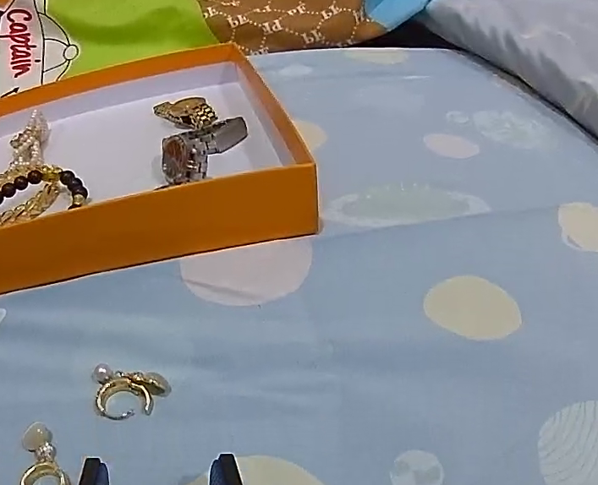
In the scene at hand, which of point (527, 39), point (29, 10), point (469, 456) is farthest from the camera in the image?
point (29, 10)

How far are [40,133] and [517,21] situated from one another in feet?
1.19

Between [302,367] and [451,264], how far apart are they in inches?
2.94

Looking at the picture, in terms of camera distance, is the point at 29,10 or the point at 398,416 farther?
the point at 29,10

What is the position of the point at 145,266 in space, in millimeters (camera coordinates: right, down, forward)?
(-60, 9, 200)

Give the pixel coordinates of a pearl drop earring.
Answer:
(43, 476)

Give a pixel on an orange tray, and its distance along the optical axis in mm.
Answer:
(88, 253), 194 mm

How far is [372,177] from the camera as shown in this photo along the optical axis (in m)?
0.25

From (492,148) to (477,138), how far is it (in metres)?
0.01

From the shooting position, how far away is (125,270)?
199 mm

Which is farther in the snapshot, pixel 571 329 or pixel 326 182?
pixel 326 182

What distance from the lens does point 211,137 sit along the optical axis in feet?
0.91

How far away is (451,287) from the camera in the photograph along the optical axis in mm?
185

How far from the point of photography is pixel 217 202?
0.641 feet

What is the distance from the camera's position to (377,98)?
33.0cm

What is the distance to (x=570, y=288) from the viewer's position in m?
0.18

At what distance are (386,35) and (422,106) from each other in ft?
0.56

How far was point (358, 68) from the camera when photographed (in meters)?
0.38

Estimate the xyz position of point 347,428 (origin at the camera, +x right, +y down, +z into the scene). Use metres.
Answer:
(0.015, 0.051, 0.140)
